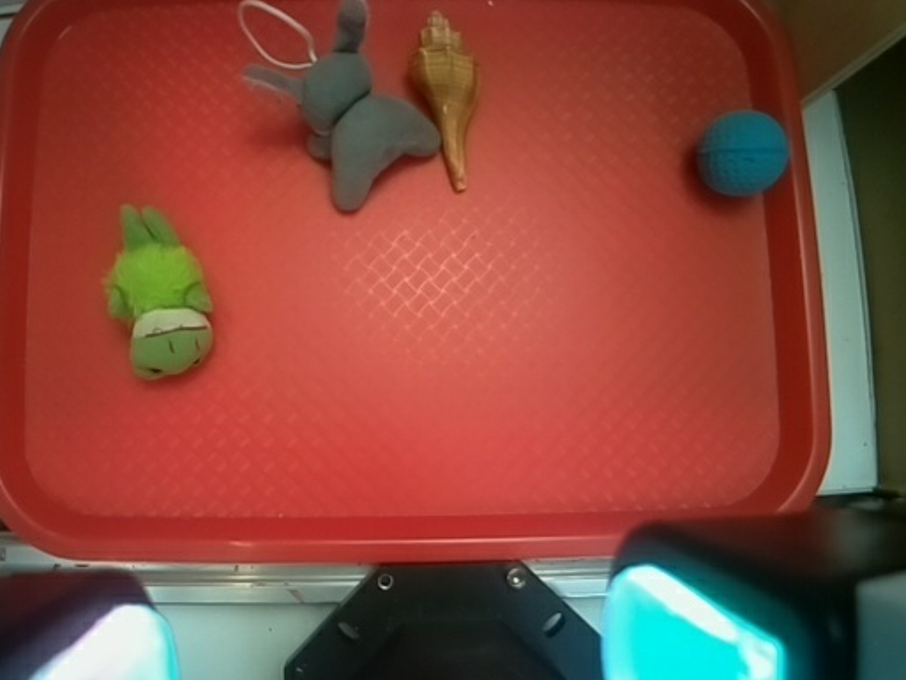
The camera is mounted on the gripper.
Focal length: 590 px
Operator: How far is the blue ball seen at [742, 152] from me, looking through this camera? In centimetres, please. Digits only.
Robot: 24.9
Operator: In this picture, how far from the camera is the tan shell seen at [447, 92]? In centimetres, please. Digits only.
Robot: 26.6
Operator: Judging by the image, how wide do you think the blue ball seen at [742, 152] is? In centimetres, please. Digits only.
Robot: 4.0
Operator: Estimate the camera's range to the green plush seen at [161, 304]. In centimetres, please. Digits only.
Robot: 24.8
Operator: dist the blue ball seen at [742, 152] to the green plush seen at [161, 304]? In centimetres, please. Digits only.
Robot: 26.3
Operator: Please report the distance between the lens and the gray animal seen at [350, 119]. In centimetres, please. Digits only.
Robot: 25.2
